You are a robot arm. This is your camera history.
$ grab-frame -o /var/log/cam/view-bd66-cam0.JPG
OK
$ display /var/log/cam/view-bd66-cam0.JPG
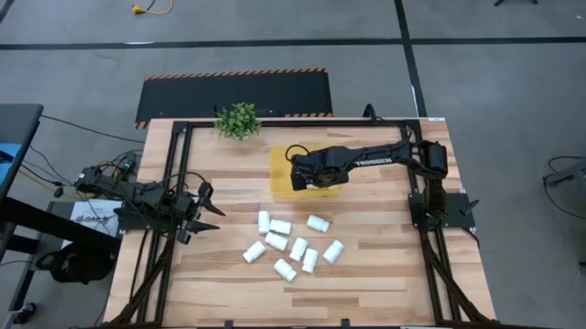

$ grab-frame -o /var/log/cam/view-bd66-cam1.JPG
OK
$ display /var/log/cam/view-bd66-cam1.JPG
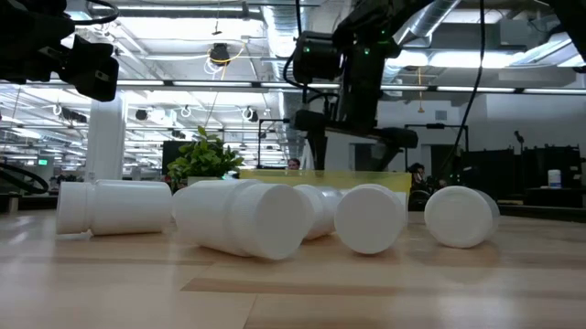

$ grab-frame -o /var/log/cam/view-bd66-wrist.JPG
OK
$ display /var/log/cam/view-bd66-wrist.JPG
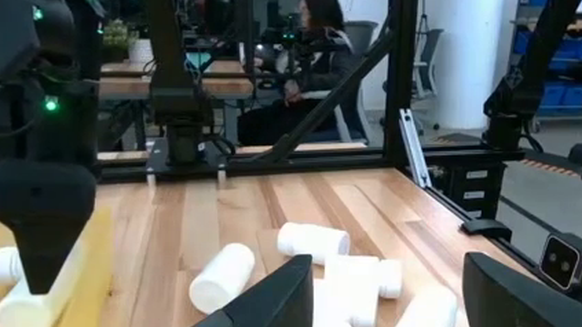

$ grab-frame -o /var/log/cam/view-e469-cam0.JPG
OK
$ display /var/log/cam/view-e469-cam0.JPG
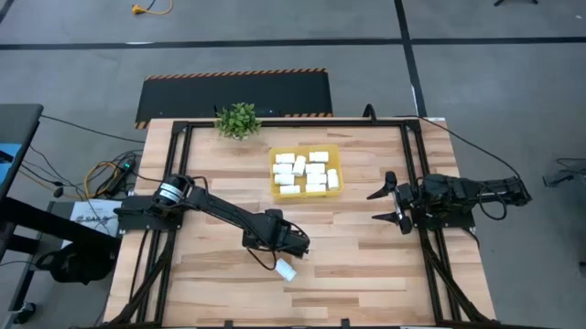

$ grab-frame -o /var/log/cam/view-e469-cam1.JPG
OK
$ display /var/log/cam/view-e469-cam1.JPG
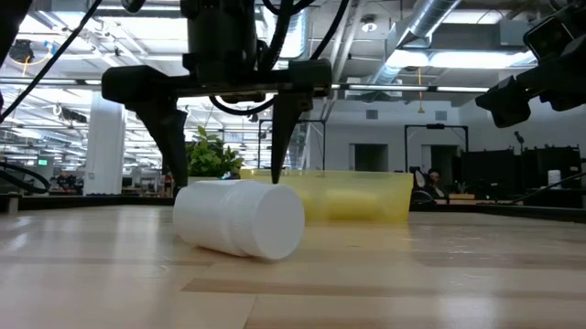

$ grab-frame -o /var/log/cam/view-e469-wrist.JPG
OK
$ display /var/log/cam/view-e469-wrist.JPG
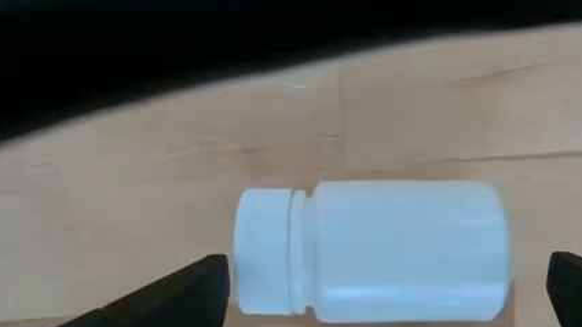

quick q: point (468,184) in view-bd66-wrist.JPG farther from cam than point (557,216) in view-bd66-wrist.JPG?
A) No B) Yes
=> A)
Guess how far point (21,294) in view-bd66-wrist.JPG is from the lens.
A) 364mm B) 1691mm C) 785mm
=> A)
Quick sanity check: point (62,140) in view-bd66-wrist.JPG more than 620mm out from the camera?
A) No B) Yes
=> A)
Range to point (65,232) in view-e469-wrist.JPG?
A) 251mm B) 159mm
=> B)
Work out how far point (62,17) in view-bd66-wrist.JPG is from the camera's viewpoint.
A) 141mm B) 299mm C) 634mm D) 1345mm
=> B)
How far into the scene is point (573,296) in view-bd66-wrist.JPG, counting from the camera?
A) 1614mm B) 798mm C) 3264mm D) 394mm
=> D)
